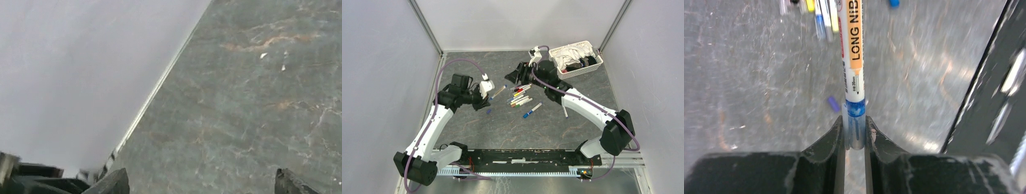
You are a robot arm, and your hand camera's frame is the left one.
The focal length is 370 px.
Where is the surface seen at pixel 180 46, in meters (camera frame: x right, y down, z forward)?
(0.021, -0.092, 0.703)

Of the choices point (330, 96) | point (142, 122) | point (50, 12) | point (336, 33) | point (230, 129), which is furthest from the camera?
point (142, 122)

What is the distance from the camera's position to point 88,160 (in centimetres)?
78.7

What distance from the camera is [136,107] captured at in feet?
2.454

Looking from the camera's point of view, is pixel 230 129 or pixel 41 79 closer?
pixel 230 129

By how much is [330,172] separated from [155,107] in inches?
14.44

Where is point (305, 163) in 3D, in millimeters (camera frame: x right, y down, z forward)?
(162, 80, 421)

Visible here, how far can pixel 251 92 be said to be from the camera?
1.732 ft

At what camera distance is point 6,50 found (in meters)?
0.633

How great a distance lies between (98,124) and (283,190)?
665 mm

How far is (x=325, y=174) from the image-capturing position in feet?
1.301

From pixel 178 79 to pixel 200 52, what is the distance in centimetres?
6.3

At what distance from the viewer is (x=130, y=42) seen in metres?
0.730

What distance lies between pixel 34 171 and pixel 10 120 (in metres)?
0.431

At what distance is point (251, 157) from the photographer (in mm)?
482

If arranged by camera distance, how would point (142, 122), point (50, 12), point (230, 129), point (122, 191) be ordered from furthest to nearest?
point (142, 122) → point (50, 12) → point (230, 129) → point (122, 191)

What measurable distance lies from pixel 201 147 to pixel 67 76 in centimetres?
29.6

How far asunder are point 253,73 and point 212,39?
0.129 meters

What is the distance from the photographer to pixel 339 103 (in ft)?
1.380

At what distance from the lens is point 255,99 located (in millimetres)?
518

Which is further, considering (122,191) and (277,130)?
(277,130)

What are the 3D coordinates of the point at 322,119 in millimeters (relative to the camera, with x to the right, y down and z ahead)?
(184, 27, 429)

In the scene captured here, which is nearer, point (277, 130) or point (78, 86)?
point (277, 130)
